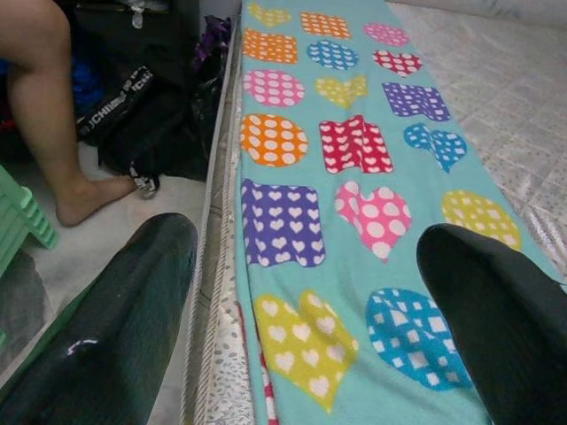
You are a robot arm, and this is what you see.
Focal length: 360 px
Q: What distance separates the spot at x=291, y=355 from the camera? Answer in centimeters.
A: 37.8 cm
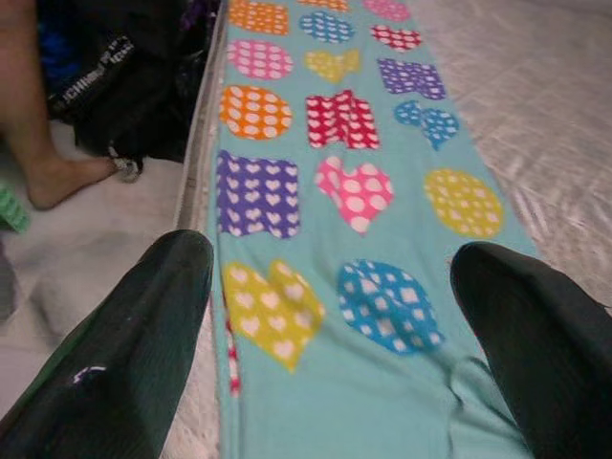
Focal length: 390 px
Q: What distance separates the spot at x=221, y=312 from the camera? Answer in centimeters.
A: 40.7 cm
